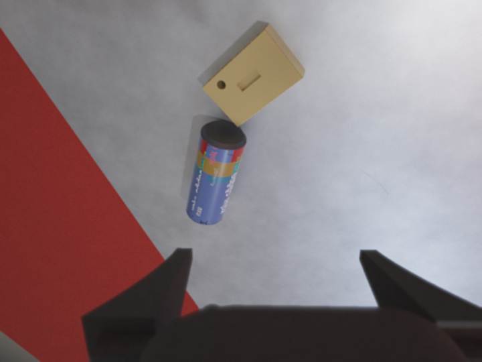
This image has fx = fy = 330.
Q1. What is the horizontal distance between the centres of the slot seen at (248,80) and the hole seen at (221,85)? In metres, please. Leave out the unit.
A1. 0.029

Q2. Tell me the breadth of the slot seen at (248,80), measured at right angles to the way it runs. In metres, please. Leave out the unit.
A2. 0.010

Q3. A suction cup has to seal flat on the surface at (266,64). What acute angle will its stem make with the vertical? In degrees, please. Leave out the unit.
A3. 0

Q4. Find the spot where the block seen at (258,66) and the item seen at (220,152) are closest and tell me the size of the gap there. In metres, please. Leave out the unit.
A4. 0.009

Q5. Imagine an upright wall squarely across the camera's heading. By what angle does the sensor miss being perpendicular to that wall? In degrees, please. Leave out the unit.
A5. 40

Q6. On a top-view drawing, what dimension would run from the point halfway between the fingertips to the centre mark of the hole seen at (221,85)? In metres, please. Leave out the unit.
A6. 0.099

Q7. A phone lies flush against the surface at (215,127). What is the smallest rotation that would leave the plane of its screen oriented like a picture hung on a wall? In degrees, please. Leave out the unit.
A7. 0

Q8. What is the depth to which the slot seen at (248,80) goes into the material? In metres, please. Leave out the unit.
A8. 0.005

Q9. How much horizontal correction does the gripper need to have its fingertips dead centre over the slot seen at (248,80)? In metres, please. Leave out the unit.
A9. 0.069

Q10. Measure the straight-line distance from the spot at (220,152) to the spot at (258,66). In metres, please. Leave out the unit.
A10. 0.095

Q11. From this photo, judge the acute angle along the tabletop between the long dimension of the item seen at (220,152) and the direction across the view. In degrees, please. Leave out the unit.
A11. 76

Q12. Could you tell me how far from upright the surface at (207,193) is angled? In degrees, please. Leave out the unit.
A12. 85

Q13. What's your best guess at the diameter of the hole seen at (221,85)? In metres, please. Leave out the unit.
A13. 0.010

